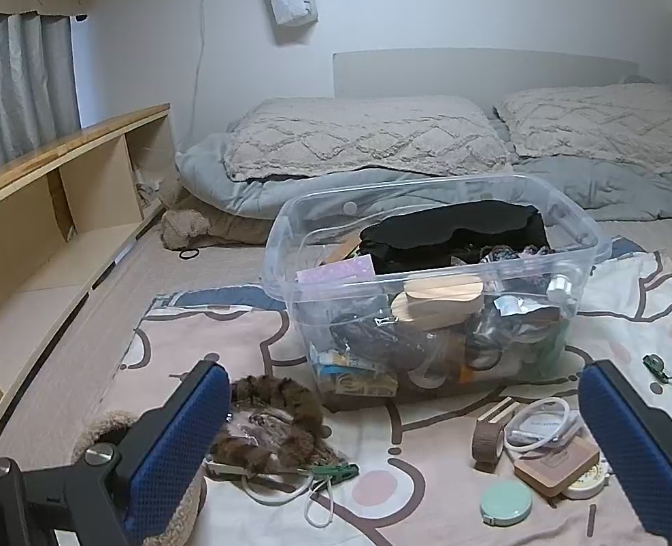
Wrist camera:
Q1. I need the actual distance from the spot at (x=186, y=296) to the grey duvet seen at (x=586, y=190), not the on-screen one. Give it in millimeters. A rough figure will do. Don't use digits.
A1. nine hundred twenty-one millimetres

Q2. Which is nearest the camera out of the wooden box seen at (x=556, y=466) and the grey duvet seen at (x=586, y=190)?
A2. the wooden box

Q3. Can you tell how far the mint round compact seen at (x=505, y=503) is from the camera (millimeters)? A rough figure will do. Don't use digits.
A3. three hundred twenty-nine millimetres

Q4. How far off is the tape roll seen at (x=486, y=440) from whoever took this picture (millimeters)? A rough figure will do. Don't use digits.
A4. three hundred seventy-seven millimetres

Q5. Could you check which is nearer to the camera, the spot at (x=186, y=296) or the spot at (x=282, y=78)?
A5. the spot at (x=186, y=296)

